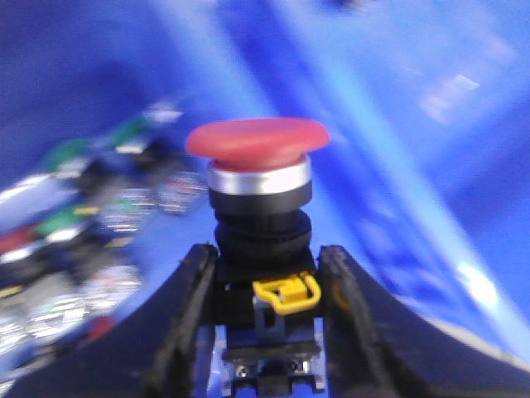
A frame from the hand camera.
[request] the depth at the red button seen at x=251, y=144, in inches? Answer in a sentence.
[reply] Looking through the camera, the red button seen at x=251, y=144 is about 4.2 inches away.
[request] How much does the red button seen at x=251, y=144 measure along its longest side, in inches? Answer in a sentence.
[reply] Measured along its longest side, the red button seen at x=251, y=144 is about 1.6 inches.
